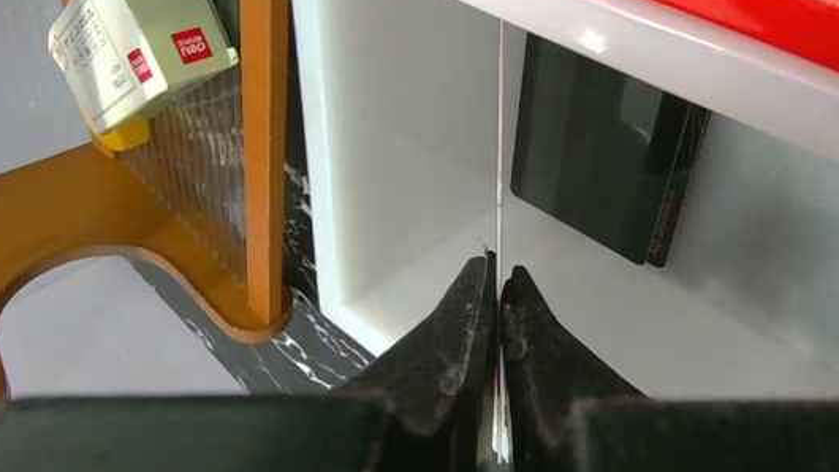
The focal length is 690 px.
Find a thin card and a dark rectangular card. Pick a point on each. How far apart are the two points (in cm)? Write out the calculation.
Thin card: at (499, 137), depth ≈ 21.3 cm
Dark rectangular card: at (603, 146), depth ≈ 20.4 cm
Gap in the image plane ≈ 3.1 cm
Depth gap = 21.3 - 20.4 = 0.9 cm
Total distance = sqrt(gap in the image plane^2 + depth gap^2) = sqrt(3.1^2 + 0.9^2) = 3.2 cm
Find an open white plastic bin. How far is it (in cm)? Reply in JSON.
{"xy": [380, 106], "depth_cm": 16.2}
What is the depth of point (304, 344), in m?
0.42
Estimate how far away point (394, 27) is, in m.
0.15
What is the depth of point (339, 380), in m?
0.41
